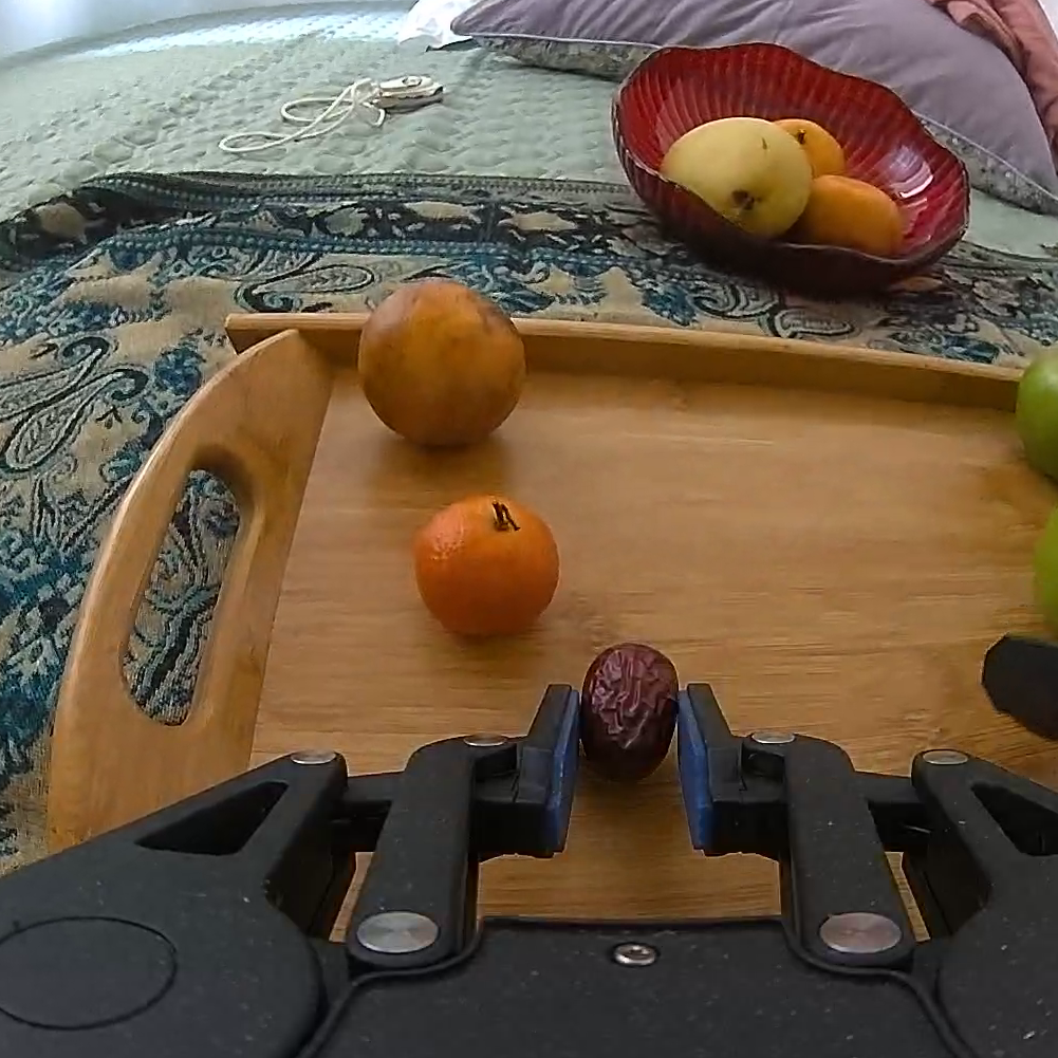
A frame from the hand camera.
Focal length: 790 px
Query: Suppose the wooden tray near (743,523) gets bumped leftward in the photo. Does that move it toward the centre?
Result: yes
Query: In a coordinate system for this image where y increases upward, would the yellow pear get a higher y value than the wrinkled dark-red date?
Result: yes
Query: Printing this photo line by line beginning at the top, would the brownish orange near (440,363) start printing later than the yellow pear?
Result: yes
Query: If they were exactly equal in size, which would fill more of the frame: the brownish orange near (440,363) or the wrinkled dark-red date?
Result: the wrinkled dark-red date
Query: If we keep only the pixel columns to the right of the wrinkled dark-red date's center, is the brownish orange near (440,363)'s center kept?
Result: no
Query: Does dragging the yellow pear rightward take it away from the middle of the image?
Result: yes
